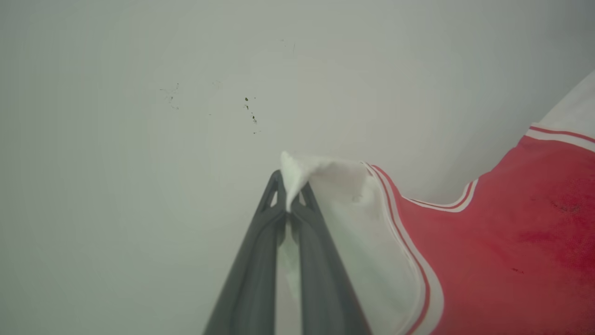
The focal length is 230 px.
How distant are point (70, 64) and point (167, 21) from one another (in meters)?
0.138

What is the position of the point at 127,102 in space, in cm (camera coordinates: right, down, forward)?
(-22.5, -7.8, 30.1)

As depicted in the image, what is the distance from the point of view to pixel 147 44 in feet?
0.970

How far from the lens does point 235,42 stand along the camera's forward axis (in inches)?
12.46

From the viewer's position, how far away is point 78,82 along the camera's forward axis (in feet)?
0.940

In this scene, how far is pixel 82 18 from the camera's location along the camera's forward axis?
27.7 cm

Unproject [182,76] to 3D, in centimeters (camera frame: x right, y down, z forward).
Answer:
(-15.5, -11.5, 31.0)

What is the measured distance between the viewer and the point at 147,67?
300 millimetres

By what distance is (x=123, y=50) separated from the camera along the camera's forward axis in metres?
0.292

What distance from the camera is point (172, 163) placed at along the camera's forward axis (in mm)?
331

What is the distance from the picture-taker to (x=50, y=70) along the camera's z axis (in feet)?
0.915

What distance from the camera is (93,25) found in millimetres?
280

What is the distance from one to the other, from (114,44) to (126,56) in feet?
0.068

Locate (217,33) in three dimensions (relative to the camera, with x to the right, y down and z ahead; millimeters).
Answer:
(-106, -174, 309)

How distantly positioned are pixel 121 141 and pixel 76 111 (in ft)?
0.218

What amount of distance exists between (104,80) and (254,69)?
0.651 ft

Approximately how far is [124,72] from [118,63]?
0.013m

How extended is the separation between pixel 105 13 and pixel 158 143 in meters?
0.179
